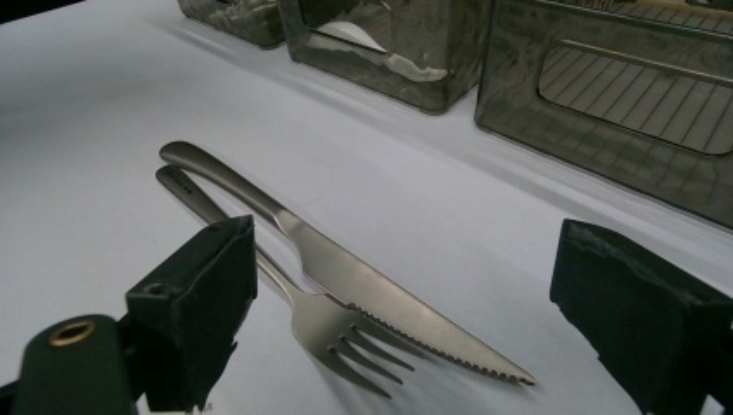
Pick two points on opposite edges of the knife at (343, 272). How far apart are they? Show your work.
True span ~ 2.0 cm
Endpoints: (329, 293), (354, 256)
Span in the image = sqrt((354 - 329)**2 + (293 - 256)**2) = 45 px
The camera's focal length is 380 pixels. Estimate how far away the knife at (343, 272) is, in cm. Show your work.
Distance = focal length * true span / span in the image = 380 * 2.0 / 45 = 16.9 cm
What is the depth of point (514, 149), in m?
0.211
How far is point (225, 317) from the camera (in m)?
0.079
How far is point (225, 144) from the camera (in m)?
0.237
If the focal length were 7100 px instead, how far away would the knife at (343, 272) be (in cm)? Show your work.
Distance = focal length * true span / span in the image = 7100 * 2.0 / 45 = 315.6 cm
